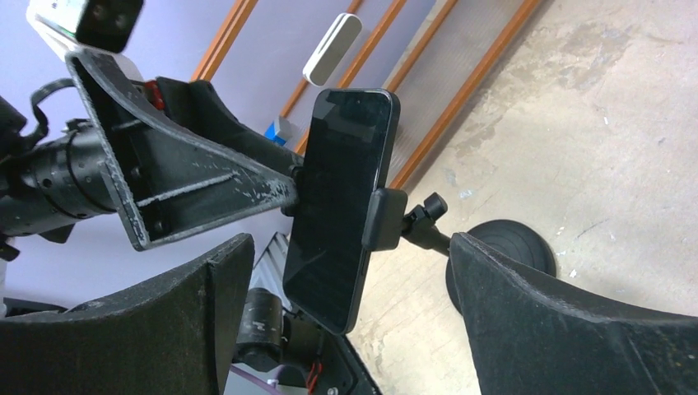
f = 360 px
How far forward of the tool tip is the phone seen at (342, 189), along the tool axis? Around 5.9 cm forward.
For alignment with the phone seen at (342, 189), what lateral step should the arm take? 0.7 cm left, approximately.
